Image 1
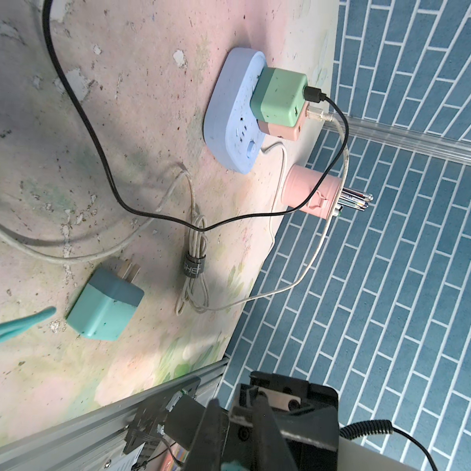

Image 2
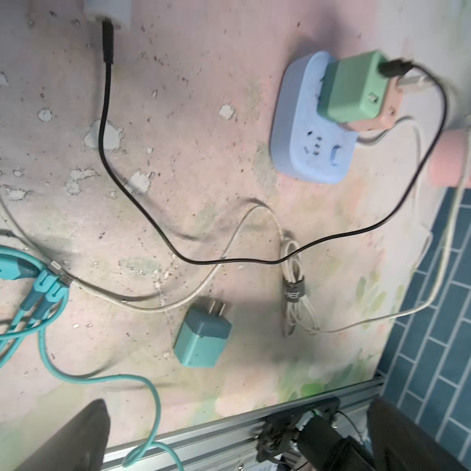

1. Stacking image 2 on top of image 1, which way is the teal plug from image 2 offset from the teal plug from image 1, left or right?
Right
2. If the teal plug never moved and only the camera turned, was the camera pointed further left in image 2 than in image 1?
Yes
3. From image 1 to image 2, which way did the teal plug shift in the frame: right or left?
Right
